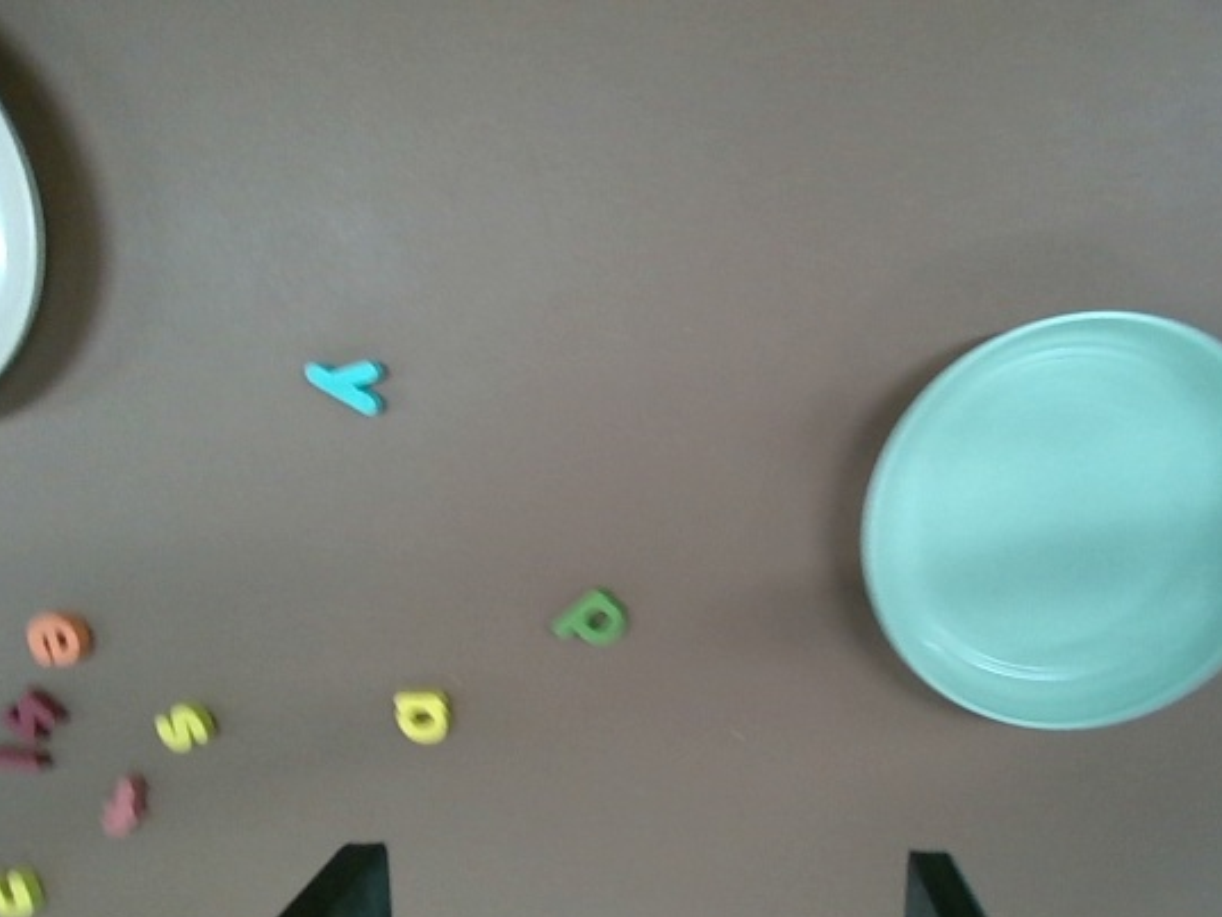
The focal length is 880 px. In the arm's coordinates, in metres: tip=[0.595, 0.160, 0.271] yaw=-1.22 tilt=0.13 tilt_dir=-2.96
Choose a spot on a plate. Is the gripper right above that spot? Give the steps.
Plate: pixel (1084, 506)
Spot straight below the gripper: (696, 537)
Gap right in the image: about 0.185 m
Gap up in the image: about 0.014 m
Image right, in the arm's axes = (cos(yaw), sin(yaw)) = (cos(-1.22), sin(-1.22)) = (0.344, -0.939)
Image up, in the arm's axes = (-sin(yaw), cos(yaw)) = (0.939, 0.344)
Move = gap right * image right + gap up * image up = 0.185 * (0.344, -0.939) + 0.014 * (0.939, 0.344) = (0.077, -0.169) m
Goal = tip + move = (0.595, 0.160) + (0.077, -0.169) = (0.672, -0.009) m
Distance to move = sqrt(0.077^2 + (-0.169)^2) = 0.186 m
Lined up (within 0.02 m)? 0.186 >= 0.02, so no
